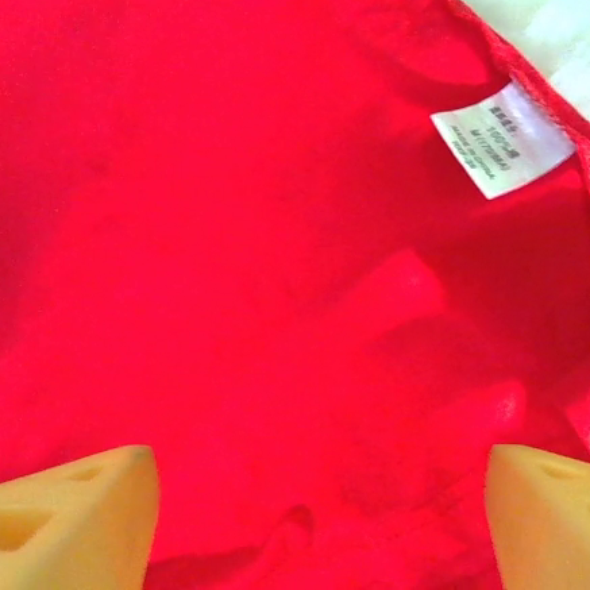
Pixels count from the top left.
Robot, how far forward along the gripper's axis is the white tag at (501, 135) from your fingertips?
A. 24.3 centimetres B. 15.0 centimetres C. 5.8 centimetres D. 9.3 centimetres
D
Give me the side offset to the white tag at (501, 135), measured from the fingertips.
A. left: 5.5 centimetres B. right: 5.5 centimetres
B
